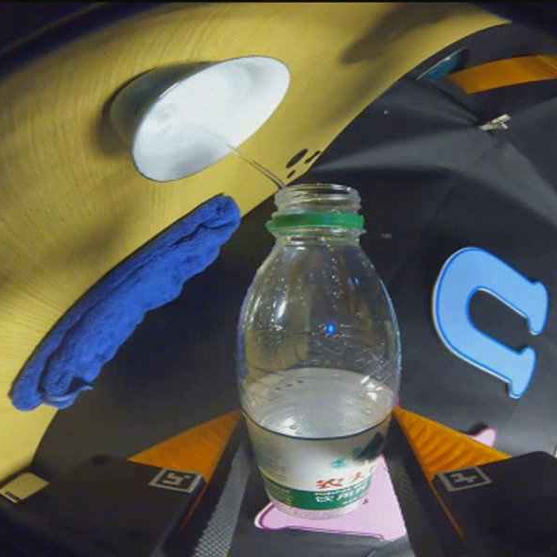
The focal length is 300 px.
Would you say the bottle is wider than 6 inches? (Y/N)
N

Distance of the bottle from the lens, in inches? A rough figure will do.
4 inches

